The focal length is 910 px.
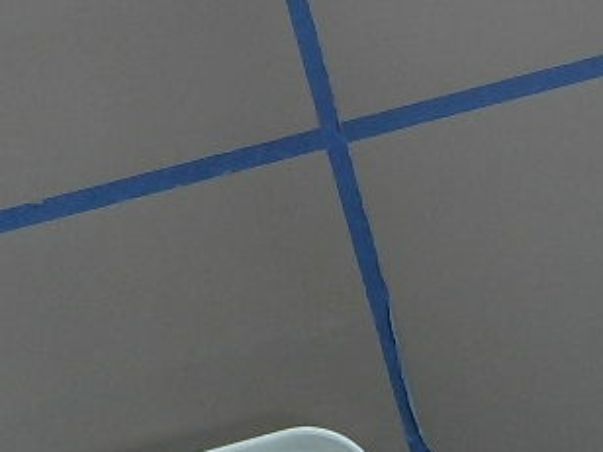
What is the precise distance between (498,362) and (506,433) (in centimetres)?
3.0

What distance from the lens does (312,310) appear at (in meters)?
0.404

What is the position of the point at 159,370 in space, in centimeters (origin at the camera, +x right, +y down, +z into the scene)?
(-6.1, 6.2, 40.1)

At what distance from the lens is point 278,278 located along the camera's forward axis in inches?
15.94

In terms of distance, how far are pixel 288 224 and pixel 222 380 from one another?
0.073 m

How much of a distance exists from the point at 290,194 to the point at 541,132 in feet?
0.389

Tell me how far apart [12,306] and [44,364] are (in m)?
0.029

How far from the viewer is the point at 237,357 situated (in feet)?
1.318

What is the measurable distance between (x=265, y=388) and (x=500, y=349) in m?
0.105

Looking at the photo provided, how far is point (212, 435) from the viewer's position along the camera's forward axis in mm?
399

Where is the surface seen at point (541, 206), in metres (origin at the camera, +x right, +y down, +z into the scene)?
(0.109, -0.009, 0.410)

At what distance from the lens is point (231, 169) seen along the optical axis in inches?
16.08

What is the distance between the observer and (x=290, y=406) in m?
0.401

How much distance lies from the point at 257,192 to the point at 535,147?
12.9 cm

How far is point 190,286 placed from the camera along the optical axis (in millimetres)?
404

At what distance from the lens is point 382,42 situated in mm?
414

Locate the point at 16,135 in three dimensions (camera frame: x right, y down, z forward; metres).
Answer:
(-0.126, -0.040, 0.408)

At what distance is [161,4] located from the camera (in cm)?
41.4
